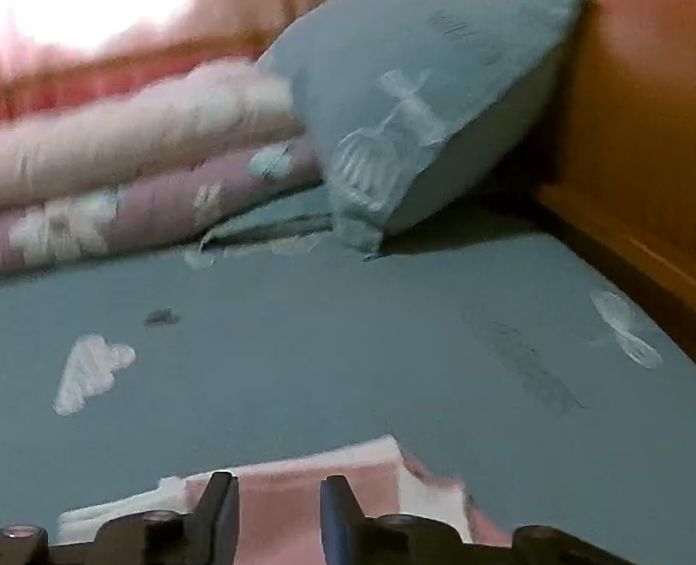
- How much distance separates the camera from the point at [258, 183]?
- 834 mm
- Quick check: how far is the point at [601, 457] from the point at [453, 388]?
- 130 mm
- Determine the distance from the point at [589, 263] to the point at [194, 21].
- 1884 mm
